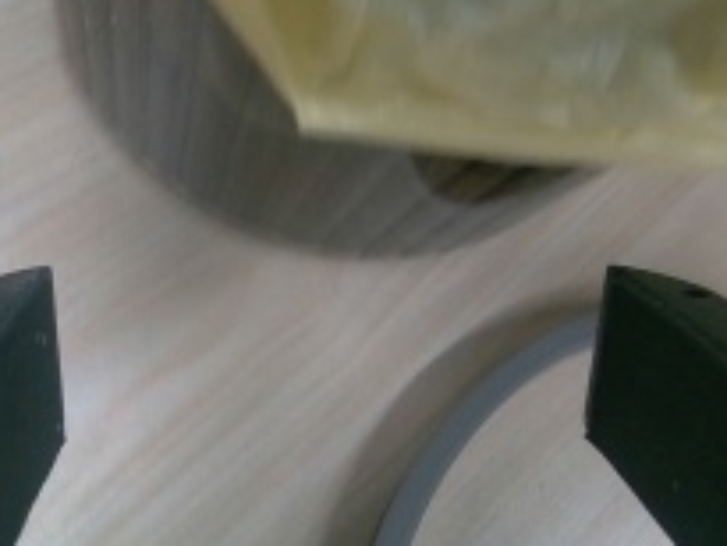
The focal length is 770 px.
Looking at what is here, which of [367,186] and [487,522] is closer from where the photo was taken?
[367,186]

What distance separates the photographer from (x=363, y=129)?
0.110 meters

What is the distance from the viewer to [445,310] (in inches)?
8.36

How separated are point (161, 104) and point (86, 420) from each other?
75 mm

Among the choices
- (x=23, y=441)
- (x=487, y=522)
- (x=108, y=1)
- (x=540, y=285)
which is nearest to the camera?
(x=23, y=441)

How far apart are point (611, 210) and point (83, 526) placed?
0.173 meters

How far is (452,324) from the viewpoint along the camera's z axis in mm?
212

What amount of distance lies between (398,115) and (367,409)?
0.341 feet

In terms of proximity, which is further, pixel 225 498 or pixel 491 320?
pixel 491 320

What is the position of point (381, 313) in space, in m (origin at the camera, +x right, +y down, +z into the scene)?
(0.004, 0.011, 0.206)

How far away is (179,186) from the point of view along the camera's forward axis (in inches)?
7.64

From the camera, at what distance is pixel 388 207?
18.3cm

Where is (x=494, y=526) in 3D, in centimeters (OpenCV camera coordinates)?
(3.2, 6.3, 19.8)

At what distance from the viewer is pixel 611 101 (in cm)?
10.9

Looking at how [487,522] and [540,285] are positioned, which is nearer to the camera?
[487,522]

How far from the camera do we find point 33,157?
18.6cm

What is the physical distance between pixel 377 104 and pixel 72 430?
110 millimetres

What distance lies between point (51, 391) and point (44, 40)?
13.9 cm

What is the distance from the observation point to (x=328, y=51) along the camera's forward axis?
10.1cm

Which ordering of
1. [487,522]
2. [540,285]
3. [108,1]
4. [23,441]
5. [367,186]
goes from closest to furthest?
[23,441] → [108,1] → [367,186] → [487,522] → [540,285]

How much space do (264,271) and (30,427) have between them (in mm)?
116

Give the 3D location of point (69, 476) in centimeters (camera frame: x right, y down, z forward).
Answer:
(-6.7, 4.6, 16.7)

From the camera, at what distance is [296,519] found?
18.2cm
